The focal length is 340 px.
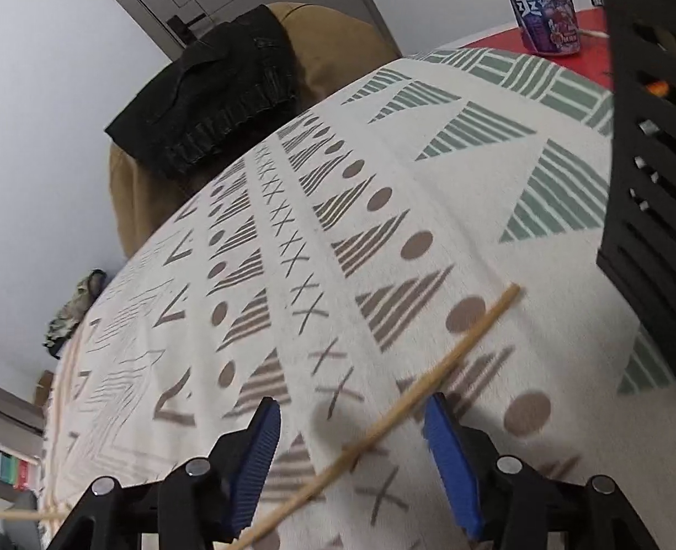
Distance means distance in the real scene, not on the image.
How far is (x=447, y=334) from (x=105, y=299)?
449 millimetres

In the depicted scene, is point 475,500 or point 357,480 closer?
point 475,500

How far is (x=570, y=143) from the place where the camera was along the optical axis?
0.150 m

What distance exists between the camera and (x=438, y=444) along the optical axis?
3.72 inches

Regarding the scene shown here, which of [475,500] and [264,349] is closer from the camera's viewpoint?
[475,500]

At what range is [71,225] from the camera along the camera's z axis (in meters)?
1.332

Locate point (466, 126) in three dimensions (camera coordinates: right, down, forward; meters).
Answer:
(0.085, -0.102, 0.202)

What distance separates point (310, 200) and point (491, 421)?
0.186 m

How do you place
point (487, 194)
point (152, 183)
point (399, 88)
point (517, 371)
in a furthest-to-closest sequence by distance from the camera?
point (152, 183) > point (399, 88) > point (487, 194) > point (517, 371)

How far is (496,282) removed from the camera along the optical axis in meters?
0.130

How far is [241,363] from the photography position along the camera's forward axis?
177mm

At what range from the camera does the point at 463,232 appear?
0.506 ft

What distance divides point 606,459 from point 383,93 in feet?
1.067

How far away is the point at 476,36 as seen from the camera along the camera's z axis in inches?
13.33

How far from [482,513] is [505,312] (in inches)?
3.24

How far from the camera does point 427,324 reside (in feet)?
0.445

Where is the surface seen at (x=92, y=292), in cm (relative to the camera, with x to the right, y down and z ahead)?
(-124.2, 5.1, 139.0)

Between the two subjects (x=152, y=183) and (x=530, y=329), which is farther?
(x=152, y=183)

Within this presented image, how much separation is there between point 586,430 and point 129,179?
1.837 ft

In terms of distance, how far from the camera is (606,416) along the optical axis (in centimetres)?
8.1

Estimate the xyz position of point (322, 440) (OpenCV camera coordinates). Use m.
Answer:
(-0.007, 0.068, 0.127)

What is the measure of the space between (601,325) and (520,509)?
84 millimetres

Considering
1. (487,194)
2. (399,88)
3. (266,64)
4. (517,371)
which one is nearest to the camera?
(517,371)
